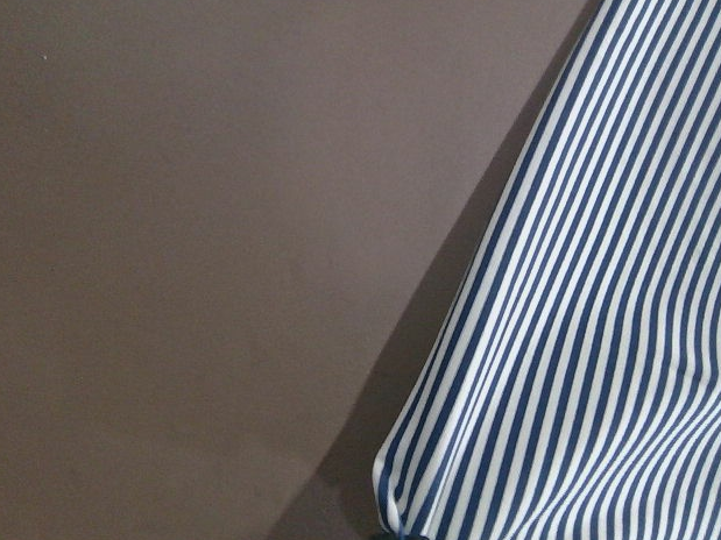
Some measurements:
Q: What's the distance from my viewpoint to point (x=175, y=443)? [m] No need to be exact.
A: Close to 0.18 meters.
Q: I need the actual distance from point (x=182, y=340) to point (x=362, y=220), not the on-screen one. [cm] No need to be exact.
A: Approximately 8 centimeters.
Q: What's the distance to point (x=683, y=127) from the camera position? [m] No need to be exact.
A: Roughly 0.22 meters from the viewpoint.
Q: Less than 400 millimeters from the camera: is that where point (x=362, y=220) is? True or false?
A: True
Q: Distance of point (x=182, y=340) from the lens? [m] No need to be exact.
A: Roughly 0.19 meters.
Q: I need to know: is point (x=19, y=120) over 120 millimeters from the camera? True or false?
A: True
